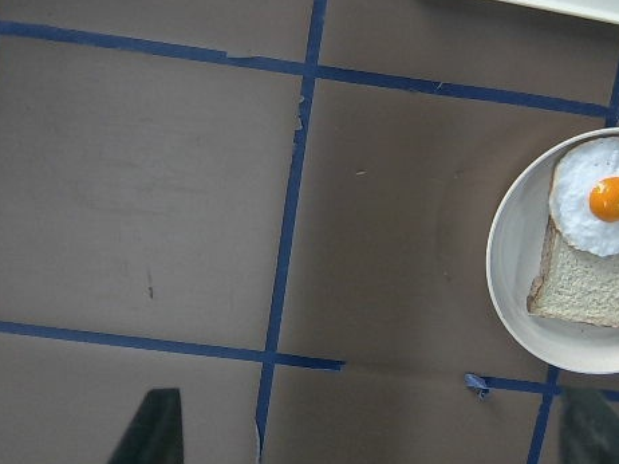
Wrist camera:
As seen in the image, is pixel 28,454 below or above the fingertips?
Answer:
Pixel 28,454 appears below the fingertips in the image.
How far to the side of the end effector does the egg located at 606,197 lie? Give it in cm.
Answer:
Close to 20.4 centimetres to the right.
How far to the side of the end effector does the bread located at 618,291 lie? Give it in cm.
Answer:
Close to 22.8 centimetres to the right.
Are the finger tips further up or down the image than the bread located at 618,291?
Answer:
The finger tips are further down in the image.
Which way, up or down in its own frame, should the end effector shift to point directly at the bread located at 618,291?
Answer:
Move the gripper down.
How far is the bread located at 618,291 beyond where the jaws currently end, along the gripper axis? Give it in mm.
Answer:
About 329 millimetres, forward only.
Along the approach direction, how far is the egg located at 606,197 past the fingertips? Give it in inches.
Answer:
12.0 inches more.
